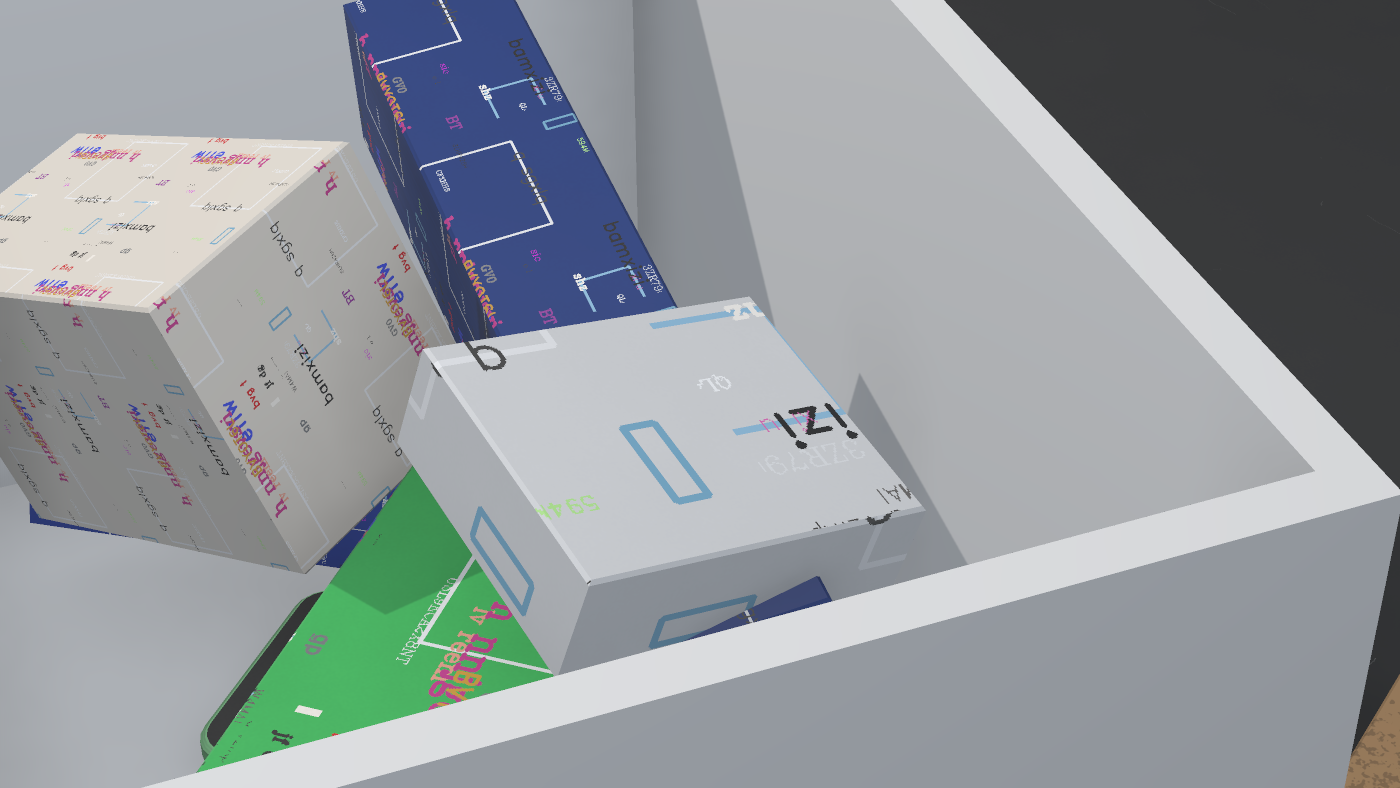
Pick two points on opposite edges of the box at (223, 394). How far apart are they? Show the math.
Real size ≈ 9.7 cm
Endpoints: (219, 555), (232, 138)
Size in pixels = √((232 − 219)² + (555 − 138)²) = 417 px
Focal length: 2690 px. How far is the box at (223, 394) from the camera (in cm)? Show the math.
Distance from the camera = focal length × real size / size in pixels = 2690 × 9.7 / 417 = 62.6 cm
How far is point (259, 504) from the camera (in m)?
0.594
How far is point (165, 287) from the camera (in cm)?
57.3
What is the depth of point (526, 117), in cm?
63.7
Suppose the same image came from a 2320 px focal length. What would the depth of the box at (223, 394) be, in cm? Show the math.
Distance from the camera = focal length × real size / size in pixels = 2320 × 9.7 / 417 = 54.0 cm
